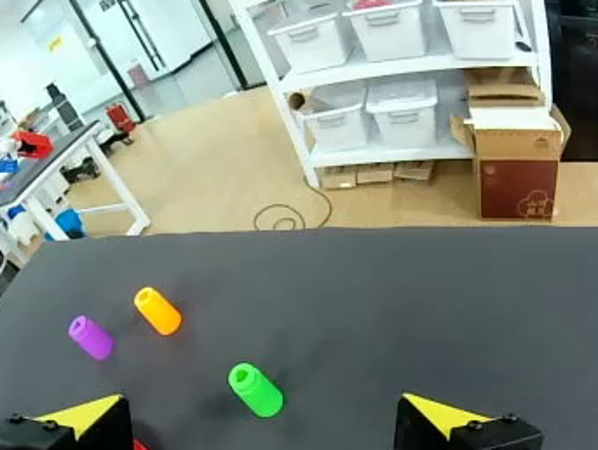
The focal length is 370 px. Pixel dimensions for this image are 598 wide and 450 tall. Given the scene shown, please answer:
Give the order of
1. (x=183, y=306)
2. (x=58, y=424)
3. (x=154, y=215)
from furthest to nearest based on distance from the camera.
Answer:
(x=154, y=215) → (x=183, y=306) → (x=58, y=424)

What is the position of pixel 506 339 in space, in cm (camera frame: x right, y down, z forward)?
(17.4, 8.8, 26.1)

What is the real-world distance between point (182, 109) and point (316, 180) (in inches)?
113.23

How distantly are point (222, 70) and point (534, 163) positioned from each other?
339.5 cm

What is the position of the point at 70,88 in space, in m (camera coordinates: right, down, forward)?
(-3.045, -1.994, 4.110)

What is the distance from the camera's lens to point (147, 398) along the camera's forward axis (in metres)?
0.331

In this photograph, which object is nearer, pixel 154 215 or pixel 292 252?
pixel 292 252

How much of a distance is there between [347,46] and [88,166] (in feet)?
10.297

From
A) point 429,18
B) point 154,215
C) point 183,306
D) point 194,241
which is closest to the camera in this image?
point 183,306

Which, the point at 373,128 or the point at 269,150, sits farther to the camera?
the point at 269,150

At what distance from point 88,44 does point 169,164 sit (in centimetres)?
250.1

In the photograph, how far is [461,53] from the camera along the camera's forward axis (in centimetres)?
124.4

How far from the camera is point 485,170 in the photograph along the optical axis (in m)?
1.266

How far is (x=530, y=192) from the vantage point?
1.259 meters

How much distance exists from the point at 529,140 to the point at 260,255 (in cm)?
117.8

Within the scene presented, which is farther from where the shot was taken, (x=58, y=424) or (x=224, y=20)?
(x=224, y=20)

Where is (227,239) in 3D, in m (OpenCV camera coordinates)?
(-0.096, 0.019, 0.490)

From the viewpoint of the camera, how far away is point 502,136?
3.799 ft

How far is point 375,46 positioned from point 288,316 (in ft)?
4.503

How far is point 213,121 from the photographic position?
331.1 centimetres

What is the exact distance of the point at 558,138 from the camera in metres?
1.066

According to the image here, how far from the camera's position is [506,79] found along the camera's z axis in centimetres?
132.8

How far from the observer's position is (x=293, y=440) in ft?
0.844
